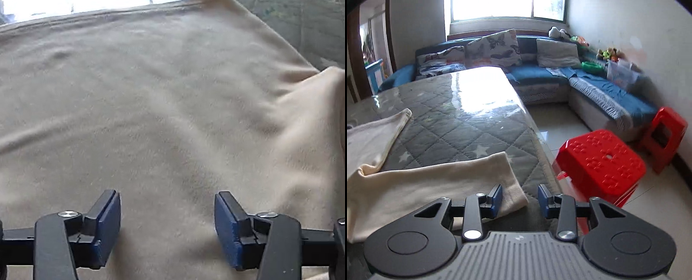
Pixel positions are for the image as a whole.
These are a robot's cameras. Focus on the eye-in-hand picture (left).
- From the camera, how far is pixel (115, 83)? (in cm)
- around 24.5 centimetres
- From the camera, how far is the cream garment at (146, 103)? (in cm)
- around 23.2 centimetres
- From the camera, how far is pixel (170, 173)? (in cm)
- around 19.1 centimetres
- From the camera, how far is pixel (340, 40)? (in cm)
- around 34.0 centimetres
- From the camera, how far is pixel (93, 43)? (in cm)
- around 28.0 centimetres
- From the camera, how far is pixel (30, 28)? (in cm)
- around 29.5 centimetres
